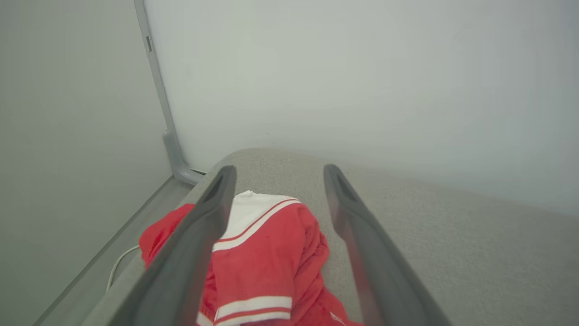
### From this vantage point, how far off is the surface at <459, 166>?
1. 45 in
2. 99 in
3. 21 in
3. 21 in

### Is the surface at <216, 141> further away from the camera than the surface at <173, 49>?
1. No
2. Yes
2. Yes

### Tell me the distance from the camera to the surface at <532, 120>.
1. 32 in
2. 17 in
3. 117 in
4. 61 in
2. 17 in

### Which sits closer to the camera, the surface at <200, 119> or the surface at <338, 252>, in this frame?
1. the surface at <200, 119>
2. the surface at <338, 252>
2. the surface at <338, 252>

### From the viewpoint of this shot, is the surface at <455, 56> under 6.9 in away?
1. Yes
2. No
2. No

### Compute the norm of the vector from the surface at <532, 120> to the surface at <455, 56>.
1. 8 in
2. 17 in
1. 8 in

